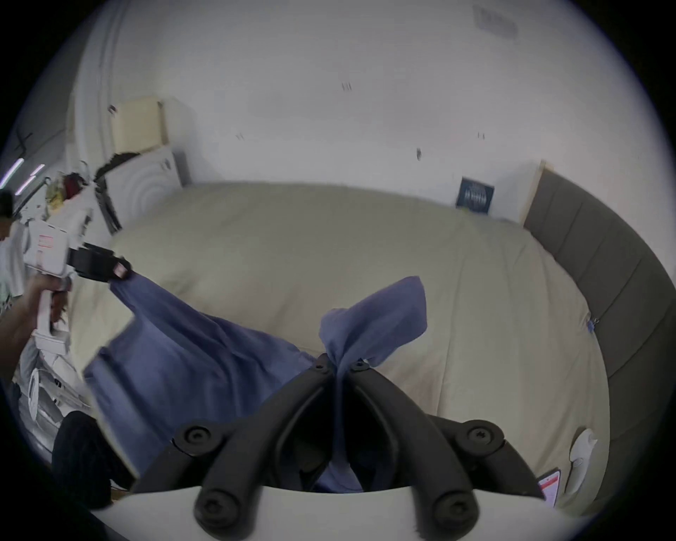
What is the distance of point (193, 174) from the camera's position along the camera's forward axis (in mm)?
1165

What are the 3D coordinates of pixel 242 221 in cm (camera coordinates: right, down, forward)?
(-31.4, -16.3, 59.4)

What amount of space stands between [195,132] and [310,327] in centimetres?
153.8

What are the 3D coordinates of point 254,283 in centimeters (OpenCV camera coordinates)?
(-17.1, 2.5, 38.4)

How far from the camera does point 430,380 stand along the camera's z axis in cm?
23.9

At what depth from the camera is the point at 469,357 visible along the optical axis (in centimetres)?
25.7

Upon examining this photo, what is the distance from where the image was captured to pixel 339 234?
52.4 cm

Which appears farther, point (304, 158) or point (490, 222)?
point (304, 158)

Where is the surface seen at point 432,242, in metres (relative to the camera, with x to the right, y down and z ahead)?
(0.258, -0.078, 0.504)

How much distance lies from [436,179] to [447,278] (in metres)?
0.623

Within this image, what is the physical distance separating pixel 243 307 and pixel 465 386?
0.392 m

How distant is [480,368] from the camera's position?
0.239 metres

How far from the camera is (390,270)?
41.6cm

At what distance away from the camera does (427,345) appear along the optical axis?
28.2cm

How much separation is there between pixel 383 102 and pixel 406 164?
301 mm

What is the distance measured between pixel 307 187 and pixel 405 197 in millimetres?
436

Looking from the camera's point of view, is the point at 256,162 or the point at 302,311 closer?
the point at 302,311

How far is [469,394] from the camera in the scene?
0.696 feet

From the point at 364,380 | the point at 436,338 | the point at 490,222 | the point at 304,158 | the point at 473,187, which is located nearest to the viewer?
the point at 364,380

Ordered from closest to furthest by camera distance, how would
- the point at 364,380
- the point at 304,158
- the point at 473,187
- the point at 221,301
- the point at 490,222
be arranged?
the point at 364,380 → the point at 221,301 → the point at 490,222 → the point at 473,187 → the point at 304,158

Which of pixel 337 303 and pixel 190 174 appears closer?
pixel 337 303

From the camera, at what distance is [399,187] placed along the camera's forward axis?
87.0 cm

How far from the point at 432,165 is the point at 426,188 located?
0.382ft
